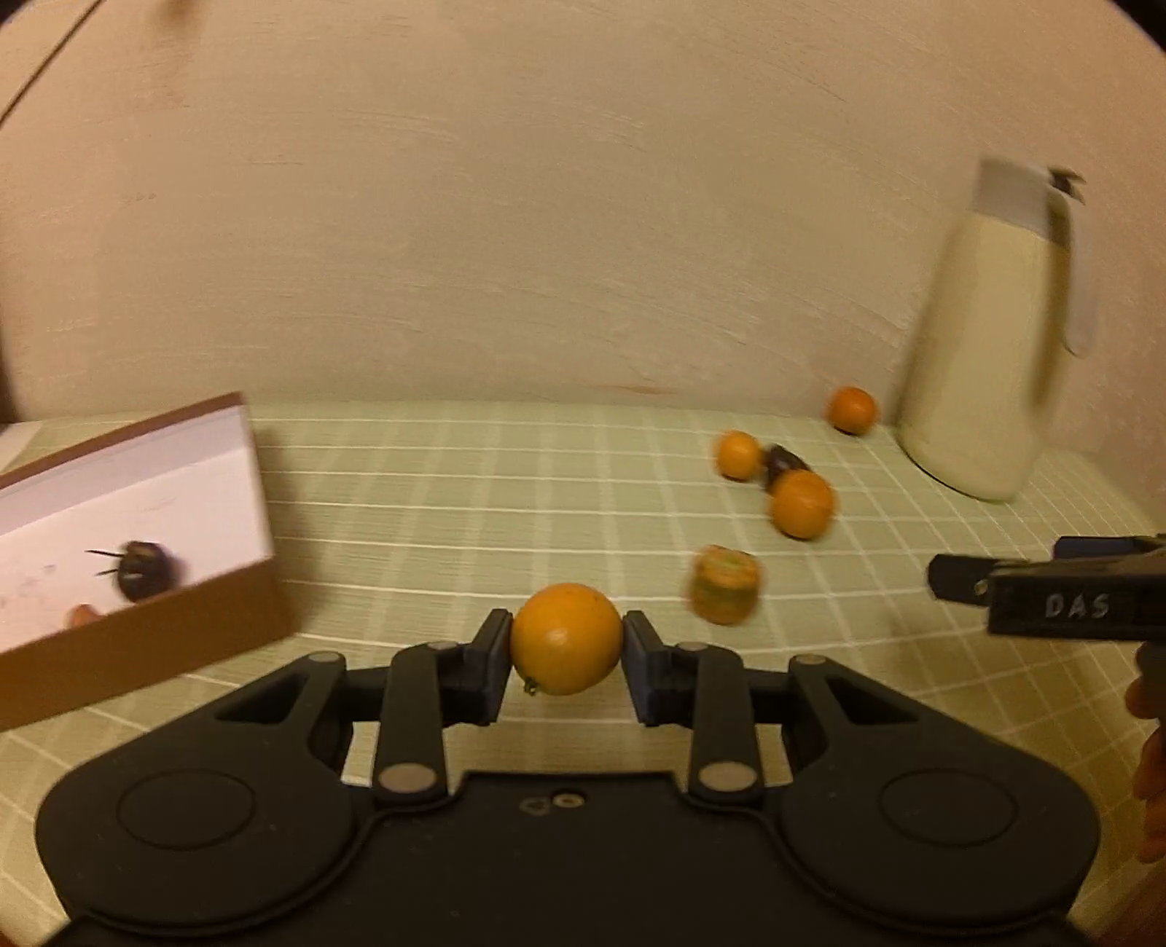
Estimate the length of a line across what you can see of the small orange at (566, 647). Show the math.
Actual size ≈ 3.0 cm
Endpoints: (566, 583), (566, 694)
Size in the image = 694 - 583 = 111 px
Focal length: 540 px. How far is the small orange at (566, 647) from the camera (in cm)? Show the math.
Depth = focal length * actual size / size in the image = 540 * 3.0 / 111 = 14.6 cm
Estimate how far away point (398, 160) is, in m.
0.337
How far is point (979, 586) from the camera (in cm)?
15.7
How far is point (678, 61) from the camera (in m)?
0.299
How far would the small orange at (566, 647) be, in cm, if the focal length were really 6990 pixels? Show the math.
Depth = focal length * actual size / size in the image = 6990 * 3.0 / 111 = 188.9 cm
